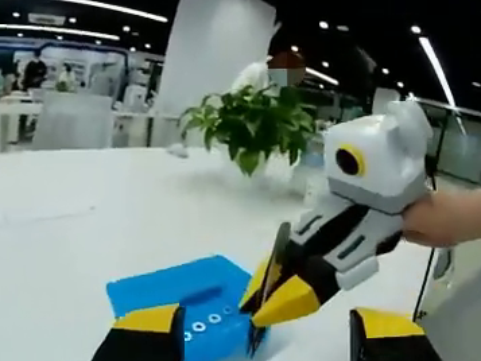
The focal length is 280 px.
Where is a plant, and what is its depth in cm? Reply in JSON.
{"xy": [264, 123], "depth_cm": 75.7}
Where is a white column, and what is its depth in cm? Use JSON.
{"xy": [222, 26], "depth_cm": 290.0}
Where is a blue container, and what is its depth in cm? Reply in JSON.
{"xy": [208, 286], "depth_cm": 35.6}
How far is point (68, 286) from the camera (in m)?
0.28
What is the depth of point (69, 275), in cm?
30.5
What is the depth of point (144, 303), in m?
0.29
